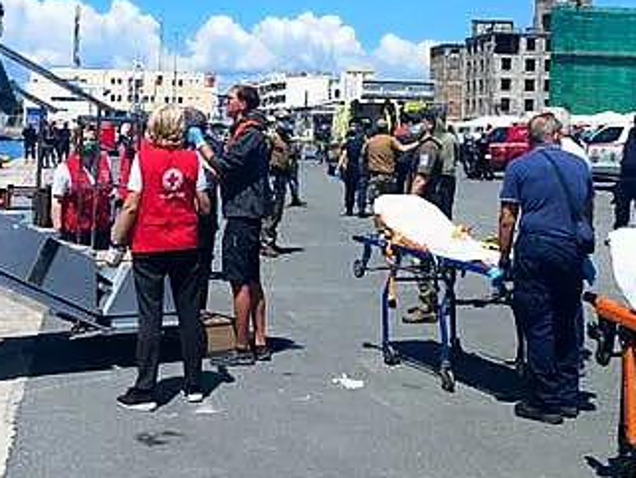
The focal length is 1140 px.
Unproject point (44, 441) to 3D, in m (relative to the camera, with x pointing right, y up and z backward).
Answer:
(-1.54, -1.14, -6.57)

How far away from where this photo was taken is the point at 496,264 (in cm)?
746

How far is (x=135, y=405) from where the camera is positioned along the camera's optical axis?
7335 millimetres

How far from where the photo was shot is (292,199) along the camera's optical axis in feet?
81.3

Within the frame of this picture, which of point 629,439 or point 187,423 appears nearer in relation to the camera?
point 629,439

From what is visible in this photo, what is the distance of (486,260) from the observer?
24.9 ft

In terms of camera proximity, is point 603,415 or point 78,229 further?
point 78,229

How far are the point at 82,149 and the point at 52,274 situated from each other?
5.73ft

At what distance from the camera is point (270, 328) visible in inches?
401

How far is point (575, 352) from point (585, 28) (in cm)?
5420

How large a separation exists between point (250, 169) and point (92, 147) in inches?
78.8

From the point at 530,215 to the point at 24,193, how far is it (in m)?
5.94

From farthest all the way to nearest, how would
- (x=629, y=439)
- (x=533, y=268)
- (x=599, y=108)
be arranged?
(x=599, y=108), (x=533, y=268), (x=629, y=439)

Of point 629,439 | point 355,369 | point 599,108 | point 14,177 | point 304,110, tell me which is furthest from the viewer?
point 304,110

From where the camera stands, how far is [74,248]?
841 centimetres

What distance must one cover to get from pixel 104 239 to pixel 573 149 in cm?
447

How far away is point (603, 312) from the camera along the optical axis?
5.55 m

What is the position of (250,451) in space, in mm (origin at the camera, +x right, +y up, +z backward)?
(-374, -1182, -6458)

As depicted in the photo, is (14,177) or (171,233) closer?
(171,233)

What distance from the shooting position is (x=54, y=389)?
7.80m

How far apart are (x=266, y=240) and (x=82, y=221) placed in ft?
19.9

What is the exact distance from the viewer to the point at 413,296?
12.1m

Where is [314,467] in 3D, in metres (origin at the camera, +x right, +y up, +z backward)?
(-0.02, -1.22, -6.17)
